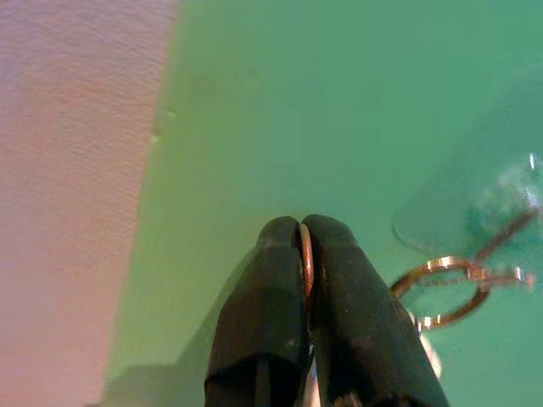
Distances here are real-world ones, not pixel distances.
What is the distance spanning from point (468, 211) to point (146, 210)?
0.10 metres

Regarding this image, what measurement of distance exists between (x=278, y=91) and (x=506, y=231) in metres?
0.08

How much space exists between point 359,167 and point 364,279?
0.120 ft

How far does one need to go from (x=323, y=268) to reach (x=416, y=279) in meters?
0.05

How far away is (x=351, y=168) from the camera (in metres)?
0.10

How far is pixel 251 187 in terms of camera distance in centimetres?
9.8

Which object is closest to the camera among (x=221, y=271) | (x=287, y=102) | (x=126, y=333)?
(x=287, y=102)

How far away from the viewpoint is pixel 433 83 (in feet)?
0.28

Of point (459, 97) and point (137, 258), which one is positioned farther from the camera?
point (137, 258)

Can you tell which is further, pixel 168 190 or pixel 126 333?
pixel 126 333

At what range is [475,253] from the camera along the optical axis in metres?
0.10

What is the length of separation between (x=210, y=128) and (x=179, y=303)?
0.220 feet

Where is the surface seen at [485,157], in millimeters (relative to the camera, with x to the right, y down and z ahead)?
(58, -13, 95)

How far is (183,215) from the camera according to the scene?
10.4cm

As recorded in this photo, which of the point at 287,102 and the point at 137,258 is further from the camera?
the point at 137,258

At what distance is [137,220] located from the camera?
0.11 m

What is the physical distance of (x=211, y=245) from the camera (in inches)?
4.27

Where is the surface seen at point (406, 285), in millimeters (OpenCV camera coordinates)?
(41, 25, 106)

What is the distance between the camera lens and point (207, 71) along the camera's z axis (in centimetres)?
8.3

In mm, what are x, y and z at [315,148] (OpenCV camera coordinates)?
(11, -15, 93)

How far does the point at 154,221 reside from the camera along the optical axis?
0.11 meters

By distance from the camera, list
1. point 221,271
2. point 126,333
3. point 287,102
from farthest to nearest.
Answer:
1. point 126,333
2. point 221,271
3. point 287,102
